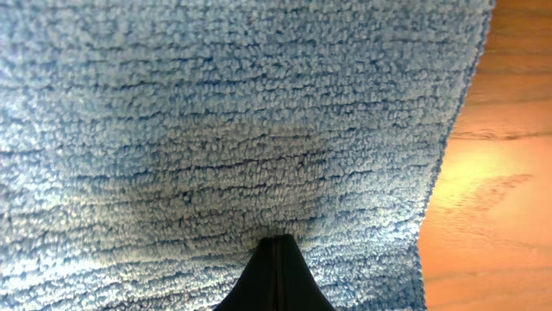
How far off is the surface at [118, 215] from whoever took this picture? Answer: 8 centimetres, roughly.
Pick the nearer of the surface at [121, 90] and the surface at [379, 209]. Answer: The surface at [121, 90], by the look of it.
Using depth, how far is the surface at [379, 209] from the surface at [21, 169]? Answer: ~10 centimetres
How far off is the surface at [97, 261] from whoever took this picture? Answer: About 8 centimetres.
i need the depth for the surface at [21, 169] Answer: Approximately 7 centimetres.
